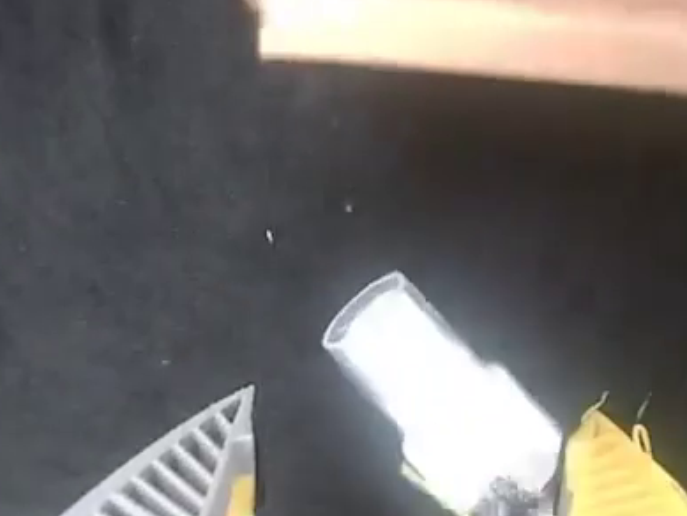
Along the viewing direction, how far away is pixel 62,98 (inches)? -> 5.4 in
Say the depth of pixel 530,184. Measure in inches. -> 5.7 in
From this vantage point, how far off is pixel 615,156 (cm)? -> 14.4 cm
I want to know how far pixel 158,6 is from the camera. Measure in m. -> 0.134 m
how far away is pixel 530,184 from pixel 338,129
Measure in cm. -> 3.6 cm
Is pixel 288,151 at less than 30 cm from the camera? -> yes
